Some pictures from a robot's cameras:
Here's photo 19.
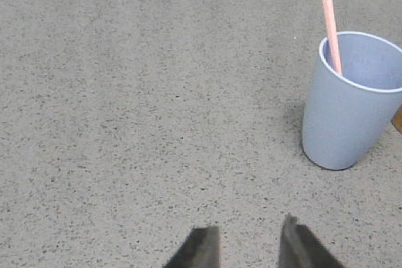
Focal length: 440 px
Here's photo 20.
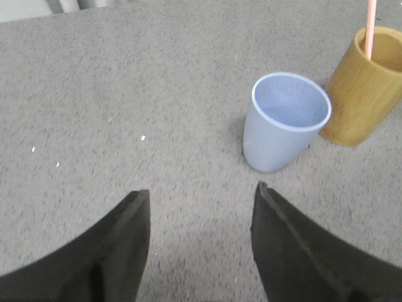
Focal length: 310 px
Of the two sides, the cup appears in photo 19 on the right.
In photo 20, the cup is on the right.
